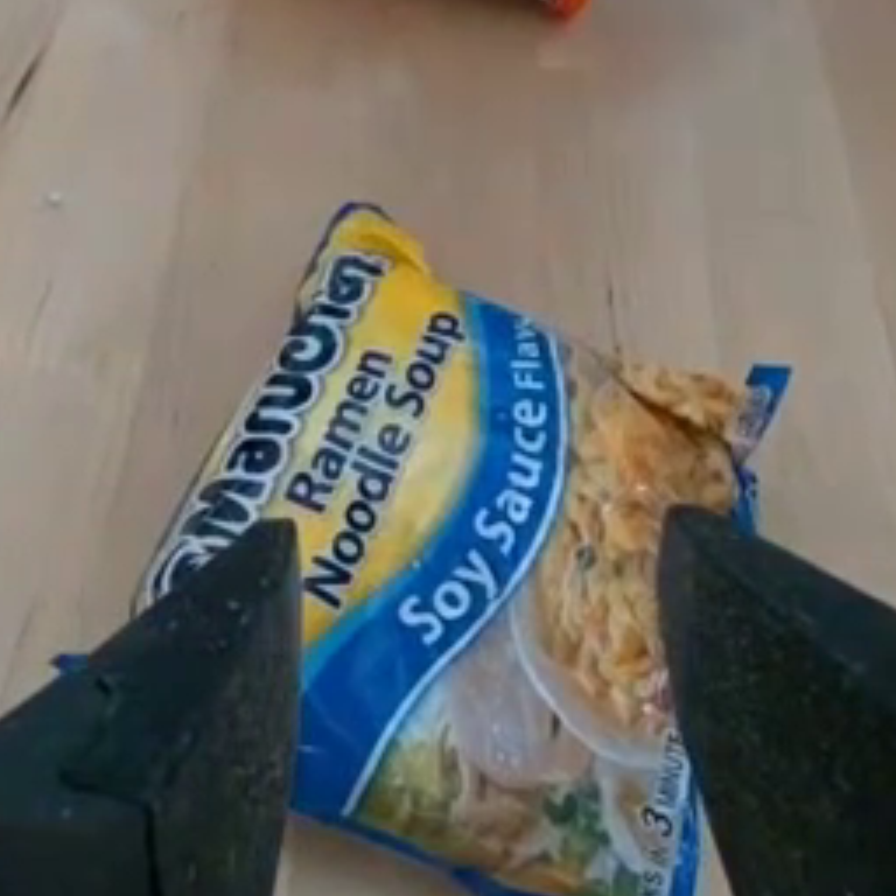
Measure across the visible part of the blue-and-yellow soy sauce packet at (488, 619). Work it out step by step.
True size: about 10.7 cm
Edges: (388, 844), (607, 355)
Apparent size = sqrt((607 - 388)^2 + (844 - 355)^2) = 536 px
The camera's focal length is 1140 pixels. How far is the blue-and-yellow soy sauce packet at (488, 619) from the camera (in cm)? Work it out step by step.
Depth = focal length * true size / apparent size = 1140 * 10.7 / 536 = 22.8 cm
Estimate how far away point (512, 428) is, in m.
0.225
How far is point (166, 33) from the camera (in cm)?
33.1
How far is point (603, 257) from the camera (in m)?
0.301
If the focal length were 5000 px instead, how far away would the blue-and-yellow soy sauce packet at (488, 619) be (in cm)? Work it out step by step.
Depth = focal length * true size / apparent size = 5000 * 10.7 / 536 = 99.8 cm
